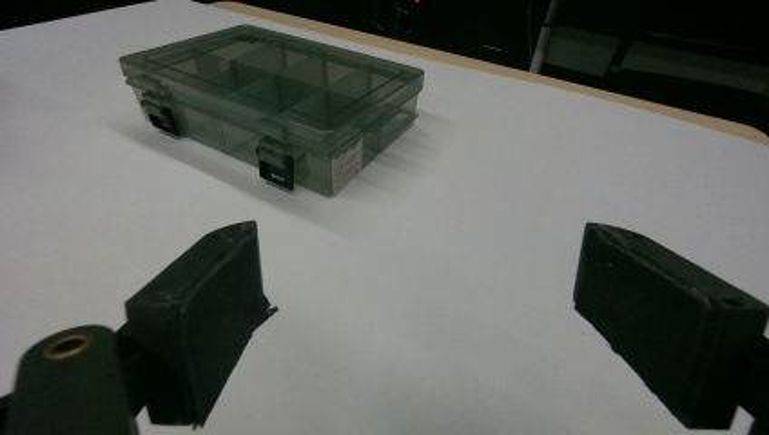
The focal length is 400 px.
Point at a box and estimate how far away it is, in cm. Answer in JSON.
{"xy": [300, 104], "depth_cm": 27.1}
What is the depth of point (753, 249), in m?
0.24
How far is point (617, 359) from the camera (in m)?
0.18
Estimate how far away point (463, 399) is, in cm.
16.7
